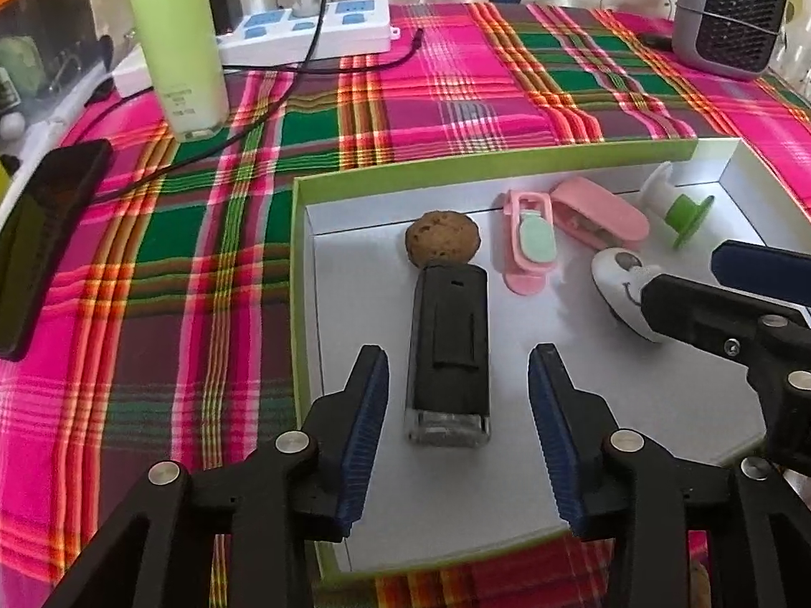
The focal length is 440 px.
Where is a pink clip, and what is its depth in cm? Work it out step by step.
Pixel: (586, 211)
Edges: (552, 190), (640, 243)
Size in pixels = √((640 − 552)² + (243 − 190)²) = 103 px
Real size ≈ 4.5 cm
Depth = focal length × real size / size in pixels = 440 × 4.5 / 103 = 19.2 cm
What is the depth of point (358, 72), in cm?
29.3
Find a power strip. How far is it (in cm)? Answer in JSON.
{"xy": [356, 26], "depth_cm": 30.9}
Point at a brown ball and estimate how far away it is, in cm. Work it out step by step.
Pixel: (439, 234)
Edges: (405, 241), (479, 234)
Size in pixels = √((479 − 405)² + (241 − 234)²) = 74 px
Real size ≈ 2.9 cm
Depth = focal length × real size / size in pixels = 440 × 2.9 / 74 = 17.2 cm
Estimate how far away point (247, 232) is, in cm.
19.7
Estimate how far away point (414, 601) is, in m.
0.103
